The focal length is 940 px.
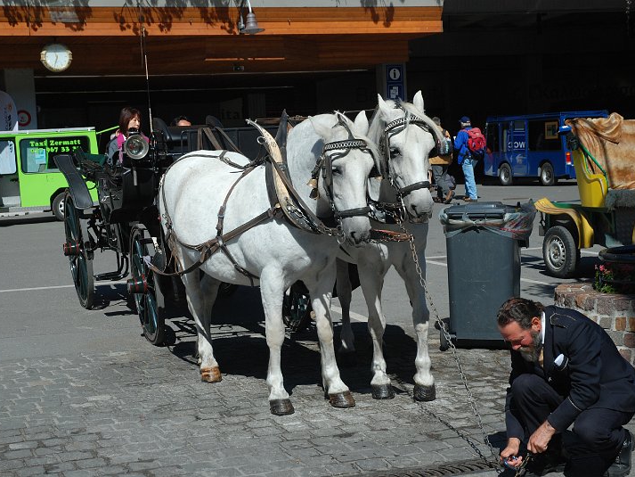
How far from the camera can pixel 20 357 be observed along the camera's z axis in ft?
28.4

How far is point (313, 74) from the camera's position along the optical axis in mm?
31000

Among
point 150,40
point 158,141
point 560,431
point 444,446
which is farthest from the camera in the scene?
point 150,40

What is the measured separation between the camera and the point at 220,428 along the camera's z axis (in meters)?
6.30

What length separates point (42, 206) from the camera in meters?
23.0

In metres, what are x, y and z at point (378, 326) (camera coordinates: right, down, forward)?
(0.45, 0.66, 7.06)

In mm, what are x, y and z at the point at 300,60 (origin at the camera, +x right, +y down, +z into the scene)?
(-479, -5035, 26702)

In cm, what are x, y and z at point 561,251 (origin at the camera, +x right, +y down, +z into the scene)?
(314, 17, 1216)

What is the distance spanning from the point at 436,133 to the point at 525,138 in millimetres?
22814

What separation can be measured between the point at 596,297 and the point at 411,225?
1429 millimetres

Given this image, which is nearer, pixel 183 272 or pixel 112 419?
pixel 112 419

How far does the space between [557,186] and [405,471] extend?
76.3ft

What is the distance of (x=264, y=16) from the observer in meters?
24.9

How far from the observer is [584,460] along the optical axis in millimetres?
4702

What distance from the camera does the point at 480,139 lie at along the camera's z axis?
75.8ft

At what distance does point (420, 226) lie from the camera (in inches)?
270

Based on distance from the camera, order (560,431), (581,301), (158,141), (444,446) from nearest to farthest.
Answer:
(560,431)
(444,446)
(581,301)
(158,141)

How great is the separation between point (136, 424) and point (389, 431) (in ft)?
5.66

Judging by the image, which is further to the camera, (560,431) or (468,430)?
(468,430)

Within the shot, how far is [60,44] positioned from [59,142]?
2.75 metres

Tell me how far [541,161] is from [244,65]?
29.9ft

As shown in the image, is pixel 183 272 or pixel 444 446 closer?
pixel 444 446

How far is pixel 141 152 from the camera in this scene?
885cm
